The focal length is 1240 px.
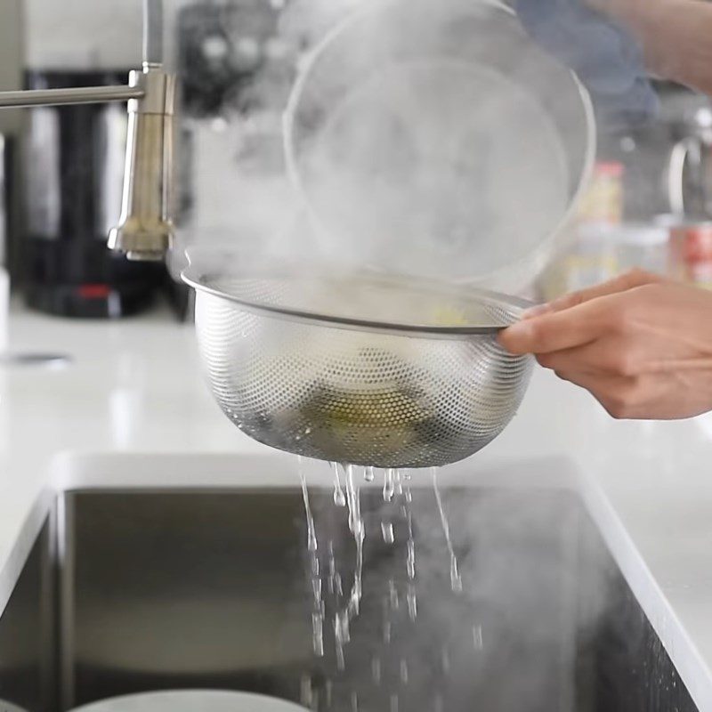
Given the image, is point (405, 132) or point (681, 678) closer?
point (681, 678)

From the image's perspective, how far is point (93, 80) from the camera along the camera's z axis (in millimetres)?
1868

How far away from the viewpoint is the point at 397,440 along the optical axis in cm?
87

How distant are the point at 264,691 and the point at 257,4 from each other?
3.44ft

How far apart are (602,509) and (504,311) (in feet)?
0.68

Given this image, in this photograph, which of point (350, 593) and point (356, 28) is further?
point (356, 28)

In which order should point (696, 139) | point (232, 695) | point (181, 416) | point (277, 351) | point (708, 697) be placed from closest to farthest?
point (708, 697) → point (277, 351) → point (232, 695) → point (181, 416) → point (696, 139)

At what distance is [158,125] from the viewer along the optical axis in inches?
36.2

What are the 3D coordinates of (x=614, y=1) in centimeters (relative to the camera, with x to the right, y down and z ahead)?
(24, -33, 116)

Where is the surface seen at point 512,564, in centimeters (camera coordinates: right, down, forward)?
(15, 20, 121)

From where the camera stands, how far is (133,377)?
148 cm

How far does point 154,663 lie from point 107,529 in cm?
13

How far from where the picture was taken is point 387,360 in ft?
2.73

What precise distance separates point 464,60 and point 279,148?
0.42 metres

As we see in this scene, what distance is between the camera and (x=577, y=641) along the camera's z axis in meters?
1.16

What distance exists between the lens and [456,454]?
902 millimetres

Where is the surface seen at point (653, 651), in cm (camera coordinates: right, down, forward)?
(22, 21, 90)

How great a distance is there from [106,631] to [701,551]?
1.85 feet

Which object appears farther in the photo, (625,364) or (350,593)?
(350,593)

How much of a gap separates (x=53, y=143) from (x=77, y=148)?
38 mm

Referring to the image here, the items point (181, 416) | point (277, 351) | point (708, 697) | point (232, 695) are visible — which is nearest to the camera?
point (708, 697)

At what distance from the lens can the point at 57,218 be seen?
6.24 ft

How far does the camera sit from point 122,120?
185 centimetres
